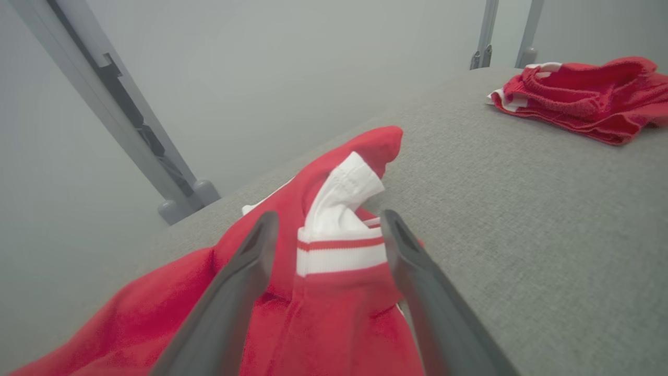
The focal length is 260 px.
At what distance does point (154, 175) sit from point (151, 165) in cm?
2.0

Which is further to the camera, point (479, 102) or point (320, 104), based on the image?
point (320, 104)

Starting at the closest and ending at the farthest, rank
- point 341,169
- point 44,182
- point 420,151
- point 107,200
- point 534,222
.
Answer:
point 341,169
point 534,222
point 420,151
point 44,182
point 107,200

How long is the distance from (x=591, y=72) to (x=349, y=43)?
0.452m

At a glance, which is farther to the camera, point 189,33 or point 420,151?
point 189,33

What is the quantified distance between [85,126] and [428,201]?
48.9 cm

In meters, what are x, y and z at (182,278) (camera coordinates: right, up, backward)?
(-0.088, -0.058, -0.154)

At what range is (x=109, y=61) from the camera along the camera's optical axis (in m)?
0.367

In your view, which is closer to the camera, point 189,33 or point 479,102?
point 479,102

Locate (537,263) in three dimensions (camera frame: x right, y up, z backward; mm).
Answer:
(133, -53, -161)

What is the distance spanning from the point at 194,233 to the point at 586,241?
0.320 metres

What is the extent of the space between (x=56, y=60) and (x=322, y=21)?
431mm

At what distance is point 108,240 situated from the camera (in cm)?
47.9

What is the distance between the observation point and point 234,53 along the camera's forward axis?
0.458m

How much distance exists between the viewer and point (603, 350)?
123 mm

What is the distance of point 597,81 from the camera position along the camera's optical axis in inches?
9.48

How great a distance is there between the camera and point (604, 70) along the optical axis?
0.233 metres

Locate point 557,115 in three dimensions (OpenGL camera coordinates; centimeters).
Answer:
(23.9, 6.9, -26.2)

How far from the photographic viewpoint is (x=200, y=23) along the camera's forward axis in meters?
0.408

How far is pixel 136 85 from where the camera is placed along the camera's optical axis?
401 mm

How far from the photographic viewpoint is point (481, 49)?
2.841ft

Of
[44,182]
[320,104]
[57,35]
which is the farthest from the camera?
[320,104]

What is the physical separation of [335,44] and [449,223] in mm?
499
